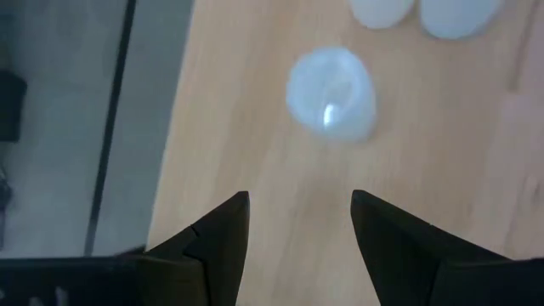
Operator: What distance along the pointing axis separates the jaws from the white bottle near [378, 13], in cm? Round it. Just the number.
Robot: 7
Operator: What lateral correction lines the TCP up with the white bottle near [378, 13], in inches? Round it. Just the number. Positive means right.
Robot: 2
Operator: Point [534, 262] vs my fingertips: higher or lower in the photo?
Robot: lower
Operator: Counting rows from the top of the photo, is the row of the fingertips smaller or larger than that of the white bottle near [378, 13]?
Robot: larger
